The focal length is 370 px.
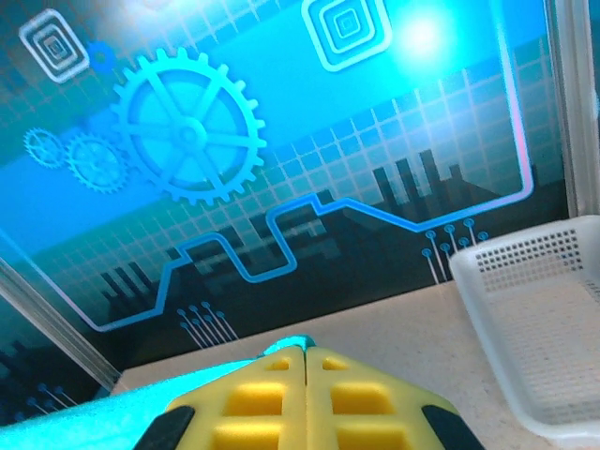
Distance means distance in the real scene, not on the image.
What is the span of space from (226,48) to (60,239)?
1.887 feet

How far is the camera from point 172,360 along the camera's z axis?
968 mm

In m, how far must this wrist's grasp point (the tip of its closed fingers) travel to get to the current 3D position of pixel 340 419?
0.034

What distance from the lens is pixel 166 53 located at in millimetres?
598

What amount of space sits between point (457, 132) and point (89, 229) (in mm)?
765

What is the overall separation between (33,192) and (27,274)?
0.246 metres

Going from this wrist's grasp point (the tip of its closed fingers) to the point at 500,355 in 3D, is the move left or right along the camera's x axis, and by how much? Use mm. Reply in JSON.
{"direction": "right", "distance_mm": 278}

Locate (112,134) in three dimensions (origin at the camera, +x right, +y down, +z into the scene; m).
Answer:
(-0.353, -0.176, 0.679)

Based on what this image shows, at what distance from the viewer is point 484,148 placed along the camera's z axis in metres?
0.622

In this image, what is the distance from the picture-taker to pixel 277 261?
0.790m

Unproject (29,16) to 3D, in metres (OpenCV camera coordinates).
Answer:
(-0.437, -0.342, 0.585)

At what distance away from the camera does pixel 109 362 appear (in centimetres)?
102.9

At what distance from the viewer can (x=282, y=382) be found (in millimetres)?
72

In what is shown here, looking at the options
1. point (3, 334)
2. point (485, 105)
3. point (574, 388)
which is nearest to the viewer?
point (574, 388)

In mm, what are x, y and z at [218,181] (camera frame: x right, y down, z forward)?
(-159, -91, 709)

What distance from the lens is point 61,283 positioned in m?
0.888

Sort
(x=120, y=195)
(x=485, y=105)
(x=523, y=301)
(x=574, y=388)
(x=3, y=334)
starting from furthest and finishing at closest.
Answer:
(x=3, y=334)
(x=120, y=195)
(x=523, y=301)
(x=485, y=105)
(x=574, y=388)

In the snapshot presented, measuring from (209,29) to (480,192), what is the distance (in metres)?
0.539

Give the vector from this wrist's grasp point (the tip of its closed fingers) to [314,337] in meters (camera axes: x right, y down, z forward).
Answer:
(0.028, 0.204, 0.715)

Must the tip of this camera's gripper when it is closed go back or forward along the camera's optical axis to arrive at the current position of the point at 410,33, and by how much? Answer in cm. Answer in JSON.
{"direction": "forward", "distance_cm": 45.3}

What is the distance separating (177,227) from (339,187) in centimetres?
35.1

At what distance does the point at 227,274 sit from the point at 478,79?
611mm

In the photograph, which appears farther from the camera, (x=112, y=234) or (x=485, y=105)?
(x=112, y=234)

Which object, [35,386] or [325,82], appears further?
[35,386]

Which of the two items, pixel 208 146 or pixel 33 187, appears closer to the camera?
pixel 208 146

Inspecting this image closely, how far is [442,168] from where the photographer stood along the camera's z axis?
0.649 metres

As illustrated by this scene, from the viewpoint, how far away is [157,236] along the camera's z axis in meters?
0.790
